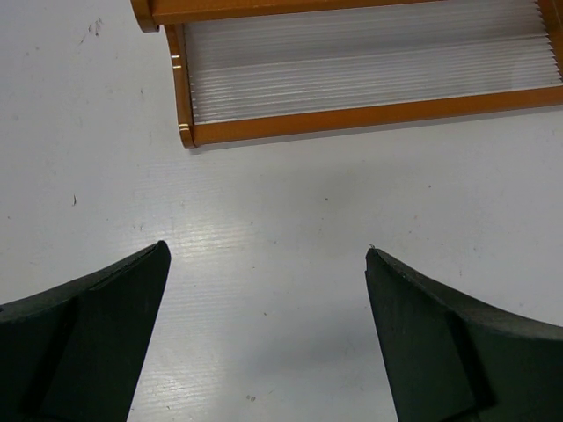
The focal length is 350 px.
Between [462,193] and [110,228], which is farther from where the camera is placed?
[462,193]

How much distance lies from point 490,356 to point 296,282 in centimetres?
31.6

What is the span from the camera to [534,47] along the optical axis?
0.442 meters

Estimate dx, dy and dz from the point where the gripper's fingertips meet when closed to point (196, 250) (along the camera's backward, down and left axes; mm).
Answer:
(-223, 22, 85)

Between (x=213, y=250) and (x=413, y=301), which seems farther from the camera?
(x=213, y=250)

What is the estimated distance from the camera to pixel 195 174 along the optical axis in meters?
0.388

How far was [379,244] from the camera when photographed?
1.261ft

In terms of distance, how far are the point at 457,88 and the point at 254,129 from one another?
26.2 cm

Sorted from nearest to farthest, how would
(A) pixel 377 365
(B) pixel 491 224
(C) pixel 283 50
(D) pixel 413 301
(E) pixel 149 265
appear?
1. (D) pixel 413 301
2. (E) pixel 149 265
3. (A) pixel 377 365
4. (B) pixel 491 224
5. (C) pixel 283 50

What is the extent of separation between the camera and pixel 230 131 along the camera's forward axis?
37.7 cm

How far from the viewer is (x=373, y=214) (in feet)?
1.280

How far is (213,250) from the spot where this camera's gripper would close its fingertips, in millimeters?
235

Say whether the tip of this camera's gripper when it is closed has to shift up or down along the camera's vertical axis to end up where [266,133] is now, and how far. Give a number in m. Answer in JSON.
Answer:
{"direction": "up", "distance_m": 0.106}

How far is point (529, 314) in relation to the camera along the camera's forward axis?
379mm

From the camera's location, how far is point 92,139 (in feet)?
1.276

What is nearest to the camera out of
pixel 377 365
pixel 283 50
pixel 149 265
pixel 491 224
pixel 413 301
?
pixel 413 301

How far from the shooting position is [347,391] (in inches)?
13.95

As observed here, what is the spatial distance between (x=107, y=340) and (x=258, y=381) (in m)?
0.288

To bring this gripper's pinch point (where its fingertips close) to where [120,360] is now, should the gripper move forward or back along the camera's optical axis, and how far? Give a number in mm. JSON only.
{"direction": "back", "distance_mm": 42}

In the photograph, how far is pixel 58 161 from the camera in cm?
38.2

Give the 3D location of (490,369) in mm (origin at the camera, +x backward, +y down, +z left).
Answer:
(-60, 28, -37)

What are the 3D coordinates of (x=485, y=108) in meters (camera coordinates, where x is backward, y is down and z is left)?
(-0.402, -0.123, -0.242)

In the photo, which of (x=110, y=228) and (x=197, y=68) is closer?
(x=110, y=228)

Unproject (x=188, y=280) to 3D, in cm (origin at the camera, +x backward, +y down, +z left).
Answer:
(-36.6, 7.2, 9.7)

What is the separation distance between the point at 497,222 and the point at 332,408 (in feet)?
0.914

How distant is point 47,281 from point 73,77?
236mm

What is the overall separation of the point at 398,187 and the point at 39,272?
403 mm
